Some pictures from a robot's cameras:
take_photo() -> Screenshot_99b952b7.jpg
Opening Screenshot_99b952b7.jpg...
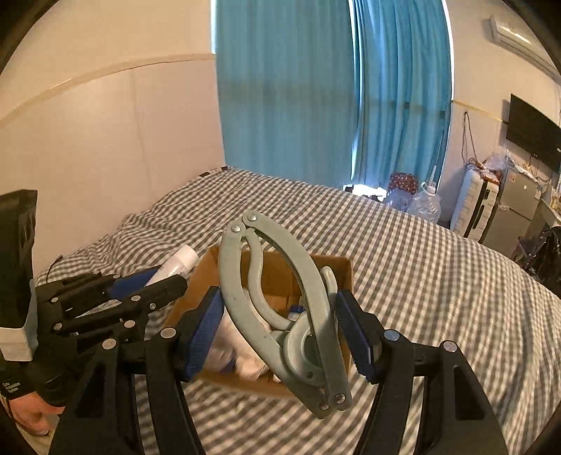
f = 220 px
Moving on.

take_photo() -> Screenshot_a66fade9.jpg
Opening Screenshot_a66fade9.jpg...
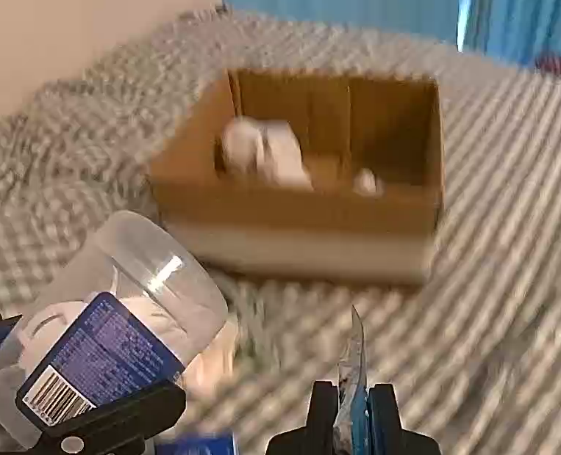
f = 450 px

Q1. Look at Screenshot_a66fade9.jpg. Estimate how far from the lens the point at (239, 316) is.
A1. 13.7 inches

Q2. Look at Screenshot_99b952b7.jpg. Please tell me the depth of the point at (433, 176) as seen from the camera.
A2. 64.5 inches

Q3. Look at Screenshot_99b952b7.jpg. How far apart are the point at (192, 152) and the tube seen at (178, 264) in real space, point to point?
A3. 26.9 inches

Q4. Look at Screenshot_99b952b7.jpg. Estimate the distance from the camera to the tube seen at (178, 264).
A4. 6.3 inches

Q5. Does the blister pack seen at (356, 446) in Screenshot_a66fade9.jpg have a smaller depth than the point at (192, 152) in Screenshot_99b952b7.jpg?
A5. yes

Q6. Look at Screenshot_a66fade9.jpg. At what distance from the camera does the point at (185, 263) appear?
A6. 6.3 inches

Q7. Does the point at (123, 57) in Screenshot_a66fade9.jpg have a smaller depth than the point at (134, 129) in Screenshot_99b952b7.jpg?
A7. no

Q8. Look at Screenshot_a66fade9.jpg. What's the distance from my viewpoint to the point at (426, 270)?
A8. 13.4 inches

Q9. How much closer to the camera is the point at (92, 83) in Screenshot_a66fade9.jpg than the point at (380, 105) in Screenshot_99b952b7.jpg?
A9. 38.1 inches

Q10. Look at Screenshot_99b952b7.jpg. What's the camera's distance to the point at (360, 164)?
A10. 83.2 inches

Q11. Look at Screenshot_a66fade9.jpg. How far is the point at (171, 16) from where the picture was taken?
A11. 34.5 inches

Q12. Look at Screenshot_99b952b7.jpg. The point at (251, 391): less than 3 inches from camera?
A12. no

